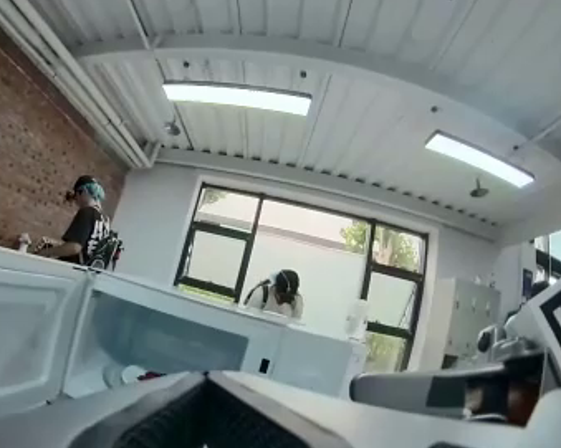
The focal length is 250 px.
What's the length of the vector from the point at x=50, y=182 to the point at x=345, y=354? Measure in feet. Roughly is fine.
About 8 feet, straight-line.
Find which of the point at x=345, y=354 and the point at x=71, y=176 lies farther from the camera.
That would be the point at x=71, y=176.
Camera distance of the point at x=50, y=182? Measure in feet. Roughly is fine.
Its depth is about 5 feet.
How far away from the viewer does the point at x=5, y=90 sit? Measure in feet. Roughly is fine.
About 3 feet.
What is the depth separation between the point at x=50, y=215 and the point at x=148, y=220, the farther of the two? Measure in feet. Roughly is fine.
It's 4 feet farther away.
If you stretched a string from the point at x=5, y=90 straight to the point at x=71, y=176, how long would it be? Measure in feet. Roughly is fine.
Straight line: 3 feet.
In this picture, how far from the camera is the point at x=401, y=139? Measure in feet. Roughly is fine.
Looks like 8 feet.
The point at x=401, y=139 and the point at x=148, y=220: distance? Measure in feet. Roughly is fine.
About 9 feet.
